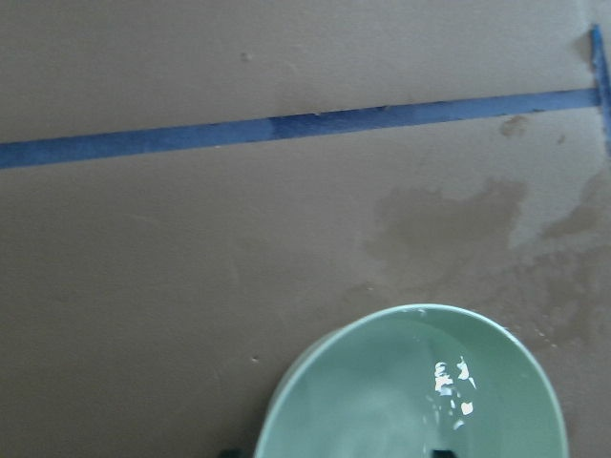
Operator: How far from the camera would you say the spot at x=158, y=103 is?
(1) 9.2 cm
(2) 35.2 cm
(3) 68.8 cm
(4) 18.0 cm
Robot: 4
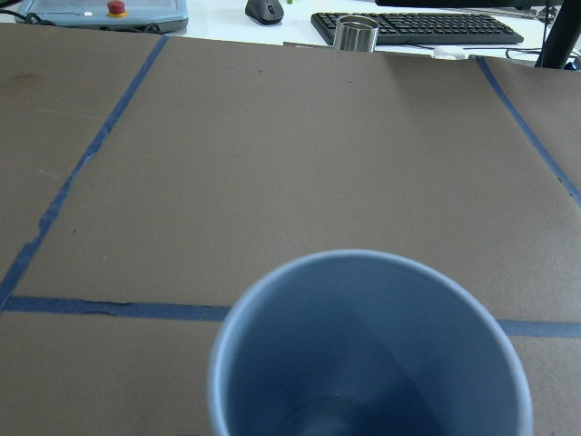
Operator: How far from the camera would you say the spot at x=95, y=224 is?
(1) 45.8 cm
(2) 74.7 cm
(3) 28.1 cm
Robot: 3
